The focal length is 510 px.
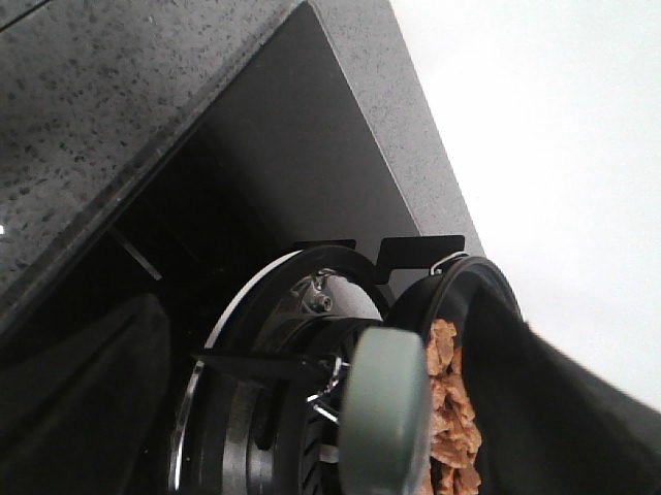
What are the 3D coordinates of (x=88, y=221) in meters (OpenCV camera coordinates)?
(-0.081, -0.001, 0.170)

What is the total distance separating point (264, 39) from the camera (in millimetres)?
253

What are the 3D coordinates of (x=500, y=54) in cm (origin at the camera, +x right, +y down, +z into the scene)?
(12.2, -12.3, 36.7)

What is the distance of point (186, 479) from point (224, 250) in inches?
3.44

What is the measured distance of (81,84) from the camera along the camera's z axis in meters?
0.171

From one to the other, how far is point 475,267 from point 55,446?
187 millimetres

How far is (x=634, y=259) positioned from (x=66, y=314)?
18.08 inches

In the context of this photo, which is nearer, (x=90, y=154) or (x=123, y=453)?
(x=123, y=453)

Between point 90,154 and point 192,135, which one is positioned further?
point 192,135

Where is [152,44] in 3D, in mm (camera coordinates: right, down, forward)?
(-69, -69, 196)

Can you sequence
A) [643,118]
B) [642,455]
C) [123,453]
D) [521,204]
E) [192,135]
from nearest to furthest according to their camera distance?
1. [642,455]
2. [123,453]
3. [192,135]
4. [643,118]
5. [521,204]

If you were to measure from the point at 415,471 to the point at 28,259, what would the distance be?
0.128 m

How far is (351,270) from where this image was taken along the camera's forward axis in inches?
10.39

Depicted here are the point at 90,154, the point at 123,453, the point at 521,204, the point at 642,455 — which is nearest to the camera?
the point at 642,455

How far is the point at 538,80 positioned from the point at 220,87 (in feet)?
0.823

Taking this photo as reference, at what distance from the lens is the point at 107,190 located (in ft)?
0.581

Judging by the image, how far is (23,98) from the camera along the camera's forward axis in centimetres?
15.6

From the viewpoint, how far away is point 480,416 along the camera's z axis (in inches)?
4.05

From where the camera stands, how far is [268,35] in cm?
25.5

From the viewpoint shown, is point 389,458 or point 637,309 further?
point 637,309

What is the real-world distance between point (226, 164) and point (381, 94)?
168 millimetres

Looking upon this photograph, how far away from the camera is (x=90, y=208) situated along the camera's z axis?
0.171 m

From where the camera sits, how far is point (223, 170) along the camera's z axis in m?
0.220
